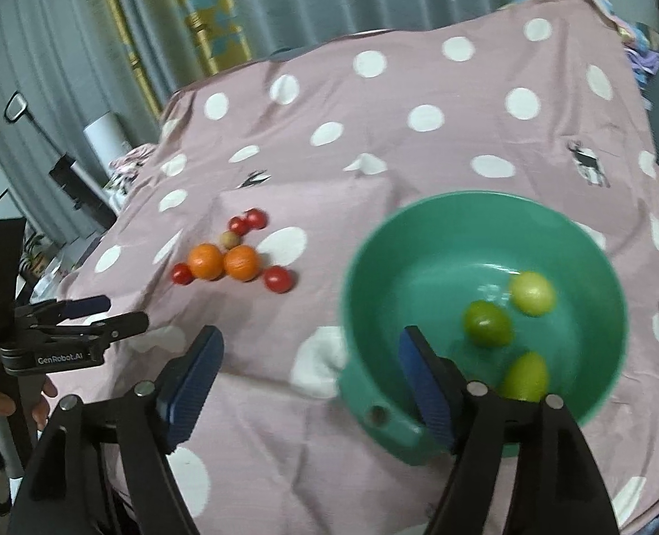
Find which of pixel (84, 181) and pixel (495, 250) lies farther from the camera. Answer: pixel (84, 181)
Range to pixel (126, 145)? Answer in cm. A rough figure will do. Answer: ~98 centimeters
camera-to-pixel (330, 125) minus camera-to-pixel (284, 228)? Answer in cm. A rough figure will do. Answer: ~16 centimeters
Distance of pixel (306, 200) from camera < 80 centimeters? Return a boolean. Answer: true
Straight-line distance, pixel (306, 200) to pixel (126, 145)? Answer in cm. A rough figure will do. Answer: ~115 centimeters
Is pixel (82, 147) less than 240 centimeters from the camera? Return a boolean. Answer: true
